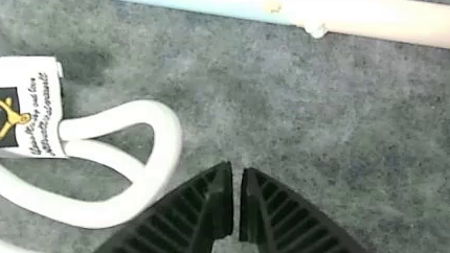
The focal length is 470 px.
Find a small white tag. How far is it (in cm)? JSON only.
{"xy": [9, 94], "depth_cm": 14.6}
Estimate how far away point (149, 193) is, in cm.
13.8
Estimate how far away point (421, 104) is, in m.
0.15
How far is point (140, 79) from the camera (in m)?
0.15
